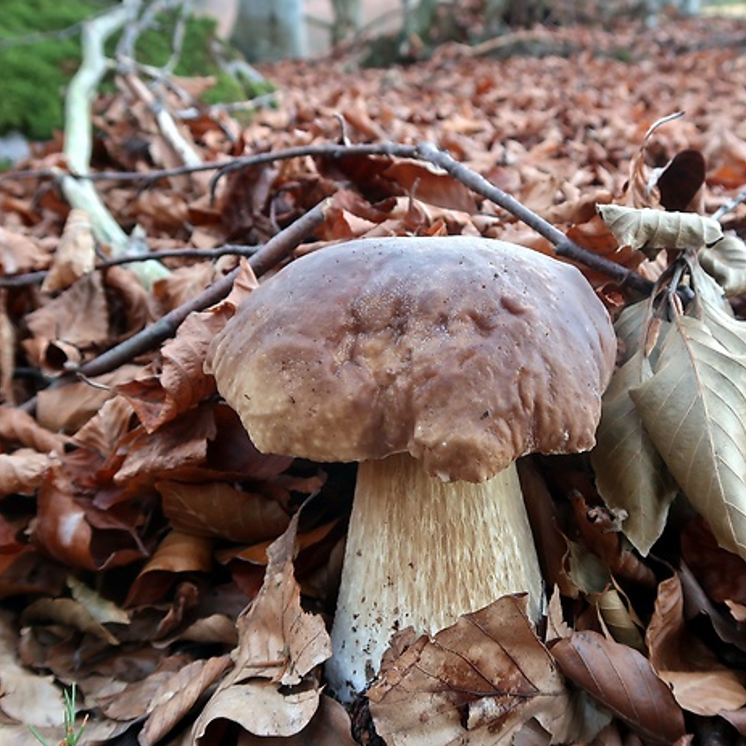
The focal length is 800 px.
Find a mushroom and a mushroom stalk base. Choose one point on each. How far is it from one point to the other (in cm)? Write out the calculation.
Mushroom: pixel (419, 414), depth ≈ 18.7 cm
Mushroom stalk base: pixel (424, 561), depth ≈ 23.0 cm
Gap in the image plane ≈ 4.3 cm
Depth gap = 23.0 − 18.7 = 4.3 cm
Straight-line distance = √(gap in the image plane² + depth gap²) = √(4.3² + 4.3²) = 6.1 cm
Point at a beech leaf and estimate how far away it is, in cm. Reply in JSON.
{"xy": [711, 419], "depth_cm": 21.7}
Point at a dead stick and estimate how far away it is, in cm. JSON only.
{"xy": [207, 297], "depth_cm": 28.4}
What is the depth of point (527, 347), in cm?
19.4
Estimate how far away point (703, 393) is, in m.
0.220
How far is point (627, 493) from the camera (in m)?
0.229
